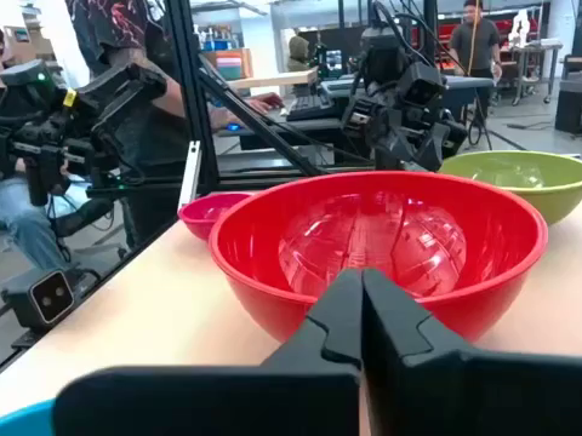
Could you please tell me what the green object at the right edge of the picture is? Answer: It is a green bowl.
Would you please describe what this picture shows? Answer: A dark gripper reaches toward colourful bowls on a light tabletop, with robot arms and people in a busy workshop behind.
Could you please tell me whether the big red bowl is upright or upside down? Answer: The big red bowl is upright.
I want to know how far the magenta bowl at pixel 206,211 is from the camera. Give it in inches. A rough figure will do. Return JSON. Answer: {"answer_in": 24}
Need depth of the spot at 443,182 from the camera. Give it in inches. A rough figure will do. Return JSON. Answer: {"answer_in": 15}
